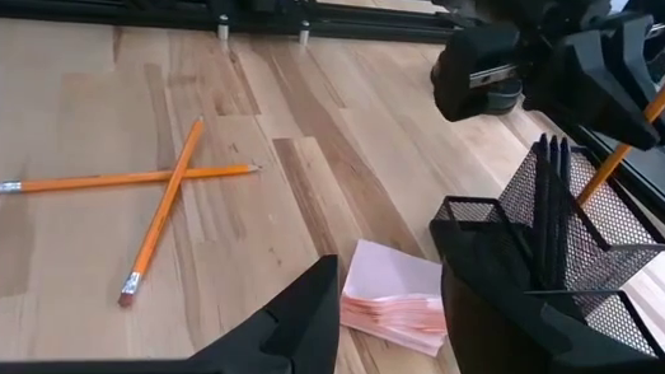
How far forward is the orange pencil at (0, 187), measured from the fingertips along where the gripper points?
A) 0.36 m B) 0.08 m C) 0.17 m D) 0.79 m
C) 0.17 m
If I wanted my jaws lined up with the orange pencil at (0, 187), how far would I slide sideways?
A) 0.25 m right B) 0.25 m left
B) 0.25 m left
